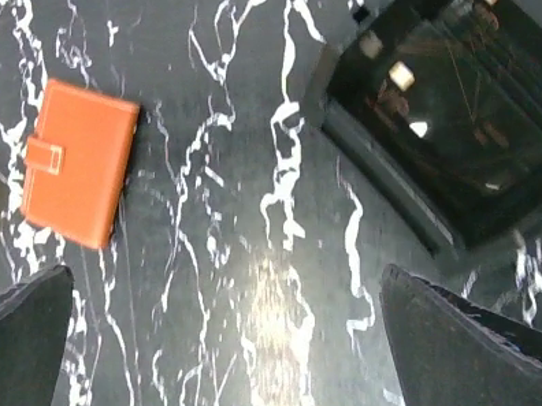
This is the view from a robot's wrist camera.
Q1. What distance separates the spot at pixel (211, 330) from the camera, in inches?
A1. 14.0

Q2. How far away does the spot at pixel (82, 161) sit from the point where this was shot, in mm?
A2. 364

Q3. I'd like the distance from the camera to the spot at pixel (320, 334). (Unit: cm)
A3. 32.9

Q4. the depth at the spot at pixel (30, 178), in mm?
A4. 380

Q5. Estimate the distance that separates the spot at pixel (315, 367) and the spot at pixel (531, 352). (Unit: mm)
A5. 257

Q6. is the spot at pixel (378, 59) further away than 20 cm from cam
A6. yep

